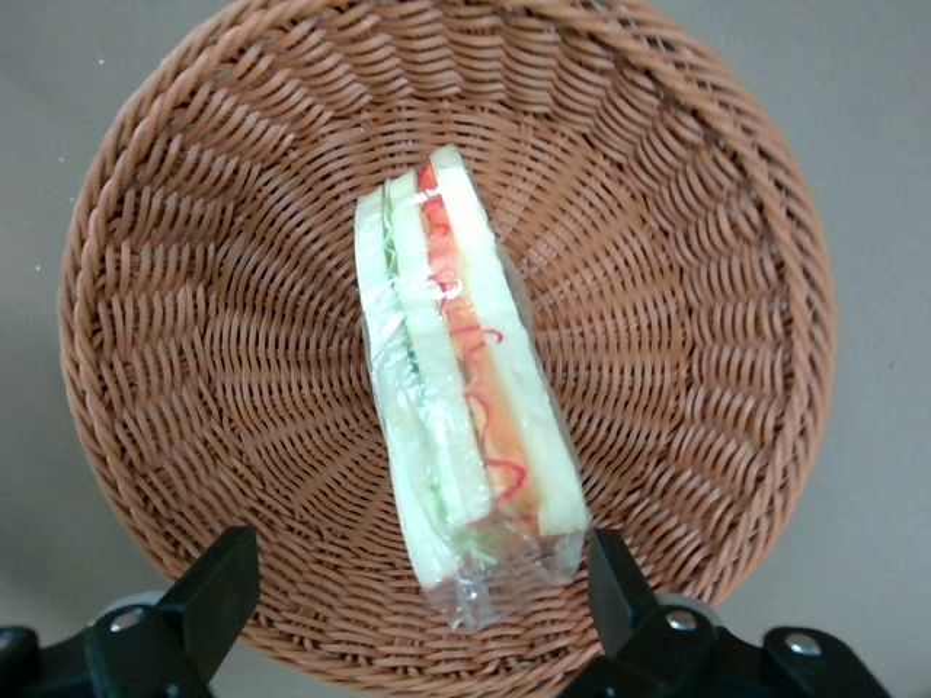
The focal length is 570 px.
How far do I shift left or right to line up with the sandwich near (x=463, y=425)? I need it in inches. right: 0.4in
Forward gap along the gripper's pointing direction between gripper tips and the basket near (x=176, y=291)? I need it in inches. 3.8in
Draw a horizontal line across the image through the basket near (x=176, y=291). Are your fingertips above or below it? below
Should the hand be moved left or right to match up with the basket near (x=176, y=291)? left
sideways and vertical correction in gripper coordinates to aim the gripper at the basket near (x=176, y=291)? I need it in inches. left: 4.6in, then up: 2.6in
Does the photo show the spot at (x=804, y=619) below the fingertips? yes
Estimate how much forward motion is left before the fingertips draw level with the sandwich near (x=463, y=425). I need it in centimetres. 0.8cm
